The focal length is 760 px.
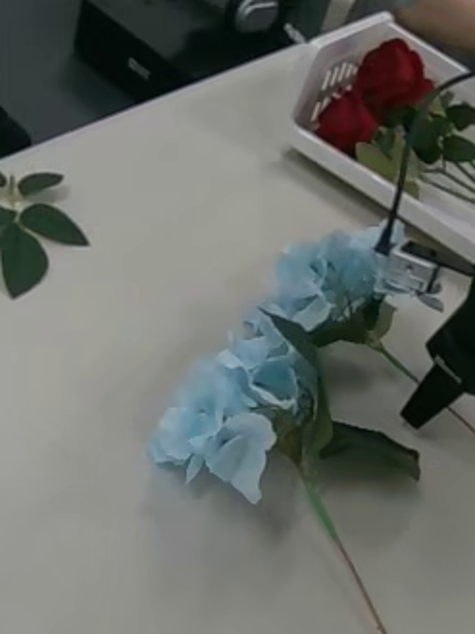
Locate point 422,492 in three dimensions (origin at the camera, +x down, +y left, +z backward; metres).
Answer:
(0.137, -0.143, -0.568)

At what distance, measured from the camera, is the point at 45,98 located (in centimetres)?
231.3

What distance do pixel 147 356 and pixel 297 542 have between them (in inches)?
7.22

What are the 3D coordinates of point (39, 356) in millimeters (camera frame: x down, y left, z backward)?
(29, 139, -543)

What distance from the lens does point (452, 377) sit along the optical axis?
0.572 metres

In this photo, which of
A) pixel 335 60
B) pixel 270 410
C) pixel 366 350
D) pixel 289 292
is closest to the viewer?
pixel 270 410

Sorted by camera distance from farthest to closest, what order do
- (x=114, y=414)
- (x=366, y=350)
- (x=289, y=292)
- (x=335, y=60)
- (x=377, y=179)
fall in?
(x=335, y=60), (x=377, y=179), (x=366, y=350), (x=289, y=292), (x=114, y=414)

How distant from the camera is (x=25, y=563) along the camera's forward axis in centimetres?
42.2

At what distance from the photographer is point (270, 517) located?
50.2 cm

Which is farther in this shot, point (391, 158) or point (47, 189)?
point (391, 158)

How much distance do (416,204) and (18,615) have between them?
611 mm

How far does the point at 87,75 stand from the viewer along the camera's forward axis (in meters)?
2.509

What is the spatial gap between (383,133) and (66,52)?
1922mm

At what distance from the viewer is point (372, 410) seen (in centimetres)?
62.0

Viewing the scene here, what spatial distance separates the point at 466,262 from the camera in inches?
33.59

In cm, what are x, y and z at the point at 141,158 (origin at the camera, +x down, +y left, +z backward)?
(-15.6, 9.4, -78.1)

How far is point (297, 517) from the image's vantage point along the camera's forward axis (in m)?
0.510

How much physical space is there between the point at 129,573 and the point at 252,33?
244.1 centimetres

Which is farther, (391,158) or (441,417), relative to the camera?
(391,158)

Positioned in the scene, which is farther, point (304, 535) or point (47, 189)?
point (47, 189)

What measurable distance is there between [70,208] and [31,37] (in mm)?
2103

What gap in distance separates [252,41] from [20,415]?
238.7 centimetres

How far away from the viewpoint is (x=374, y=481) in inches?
22.05
